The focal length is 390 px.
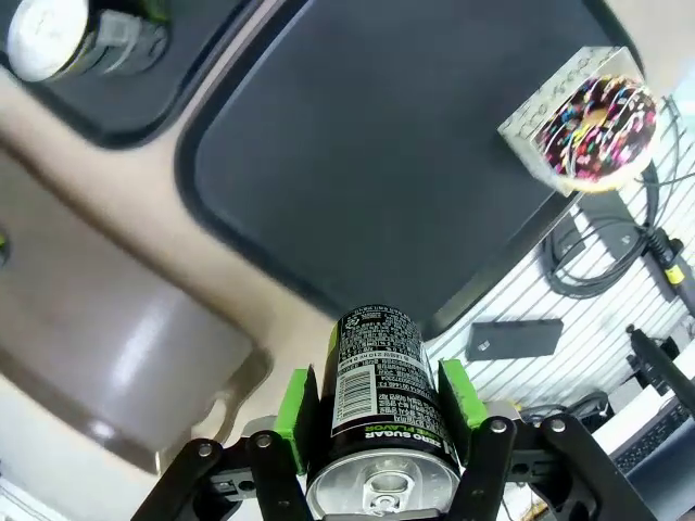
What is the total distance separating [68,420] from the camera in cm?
37.1

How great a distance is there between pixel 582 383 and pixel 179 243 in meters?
0.696

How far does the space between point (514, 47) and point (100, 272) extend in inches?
15.13

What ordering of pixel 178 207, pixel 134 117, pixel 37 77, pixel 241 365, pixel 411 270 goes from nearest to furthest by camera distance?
1. pixel 37 77
2. pixel 134 117
3. pixel 178 207
4. pixel 411 270
5. pixel 241 365

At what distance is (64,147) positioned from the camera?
0.255 meters

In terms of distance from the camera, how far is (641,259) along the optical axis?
1.655 feet

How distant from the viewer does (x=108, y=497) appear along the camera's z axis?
49.8 centimetres

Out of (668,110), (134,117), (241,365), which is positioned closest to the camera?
(134,117)

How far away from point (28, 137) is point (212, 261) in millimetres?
207

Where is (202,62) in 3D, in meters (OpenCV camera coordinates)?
(-0.101, -0.142, 0.237)

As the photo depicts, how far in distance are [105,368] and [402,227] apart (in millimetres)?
335

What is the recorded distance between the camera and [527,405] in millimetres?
623

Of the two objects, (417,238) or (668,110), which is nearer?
(417,238)

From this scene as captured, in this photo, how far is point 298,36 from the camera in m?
0.233

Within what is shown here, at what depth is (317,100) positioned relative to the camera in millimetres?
254

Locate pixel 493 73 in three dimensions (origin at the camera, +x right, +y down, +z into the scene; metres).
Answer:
(0.105, -0.139, 0.246)

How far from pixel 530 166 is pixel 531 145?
0.045 meters

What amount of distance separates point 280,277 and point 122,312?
0.529 ft

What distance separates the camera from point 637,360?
1.681 feet

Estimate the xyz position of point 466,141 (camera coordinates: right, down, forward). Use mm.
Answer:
(87, -91, 270)

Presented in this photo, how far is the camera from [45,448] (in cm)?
43.8

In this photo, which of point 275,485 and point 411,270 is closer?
point 275,485

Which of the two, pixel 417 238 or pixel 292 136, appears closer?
pixel 292 136
